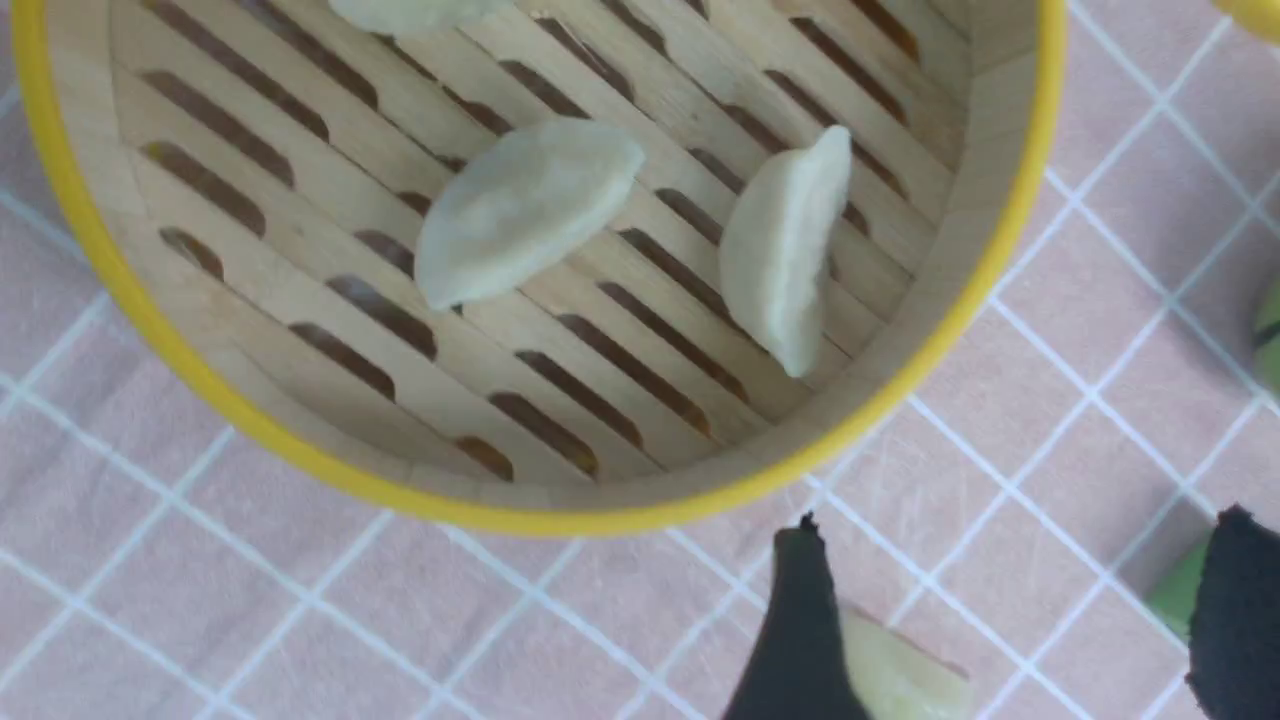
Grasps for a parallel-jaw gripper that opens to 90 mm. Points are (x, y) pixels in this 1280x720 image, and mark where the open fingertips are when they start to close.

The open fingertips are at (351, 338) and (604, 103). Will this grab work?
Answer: No

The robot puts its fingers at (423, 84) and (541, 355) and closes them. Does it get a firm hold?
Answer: Yes

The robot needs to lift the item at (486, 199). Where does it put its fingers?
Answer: [[461, 103], [584, 296]]

